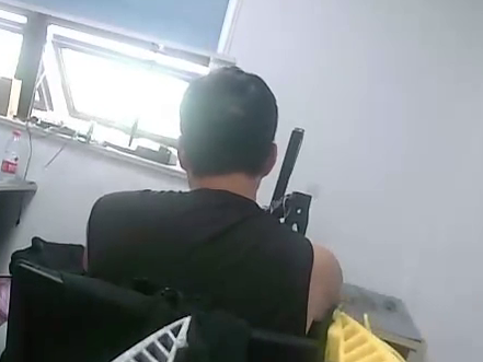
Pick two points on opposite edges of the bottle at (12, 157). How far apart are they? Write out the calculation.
Physical span ~ 22.2 cm
Opposite edges: (8, 172), (21, 133)
Span in the image = sqrt((21 - 8)**2 + (172 - 133)**2) = 41 px
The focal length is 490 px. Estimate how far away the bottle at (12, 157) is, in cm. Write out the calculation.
Distance = focal length * physical span / span in the image = 490 * 22.2 / 41 = 265.3 cm
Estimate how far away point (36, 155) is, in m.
2.666
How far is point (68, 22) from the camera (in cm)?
254.8
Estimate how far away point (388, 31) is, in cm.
221.5
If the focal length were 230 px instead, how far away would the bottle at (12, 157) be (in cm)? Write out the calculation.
Distance = focal length * physical span / span in the image = 230 * 22.2 / 41 = 124.5 cm
